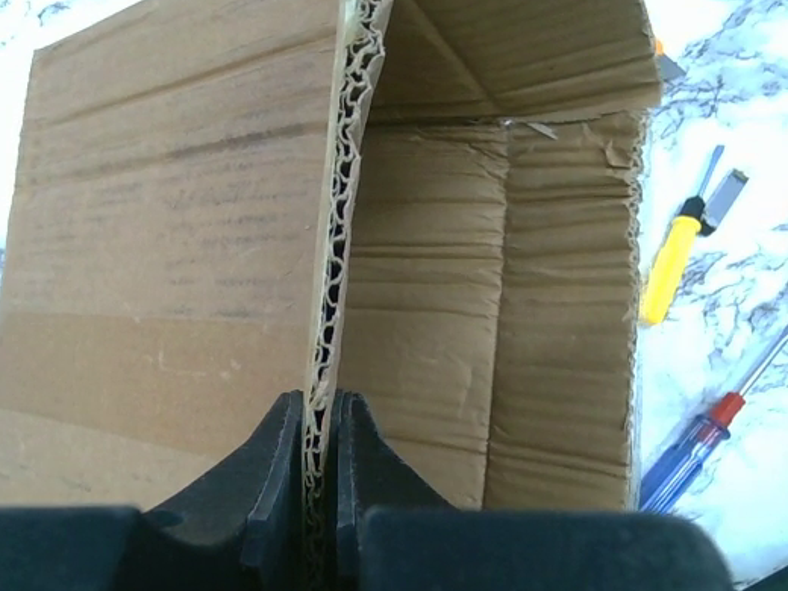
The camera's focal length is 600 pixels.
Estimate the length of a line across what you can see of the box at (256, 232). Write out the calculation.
True size ≈ 26.2 cm
Edges: (7, 232), (633, 234)
Size in the image = √((633 - 7)² + (234 - 232)²) = 626 px
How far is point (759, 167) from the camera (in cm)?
43.9
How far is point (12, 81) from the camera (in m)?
0.426
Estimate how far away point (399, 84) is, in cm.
27.0
